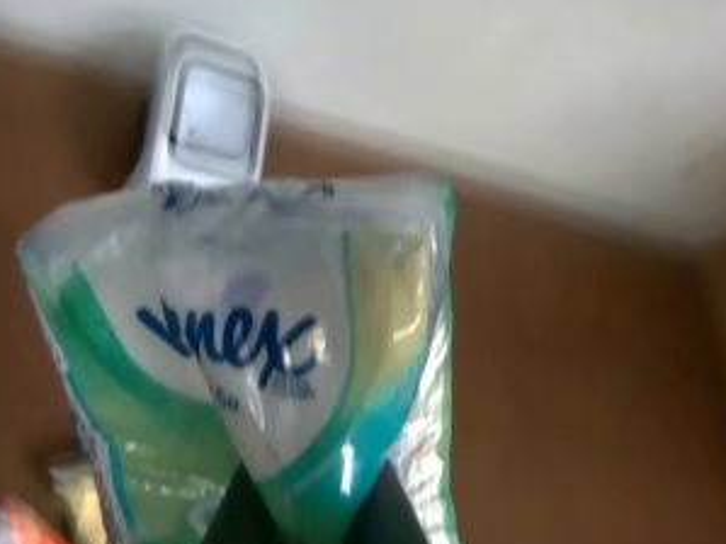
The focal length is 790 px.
| viewer distance to the spot at column 668, row 484 | 90.9 cm |
| viewer distance to the spot at column 627, row 76 | 72.1 cm |
| viewer distance to the spot at column 387, row 13 | 60.6 cm |
| viewer distance to the spot at column 528, row 129 | 77.8 cm |
| viewer distance to the spot at column 188, row 530 | 11.0 cm |
| viewer distance to the spot at column 469, row 321 | 80.9 cm |
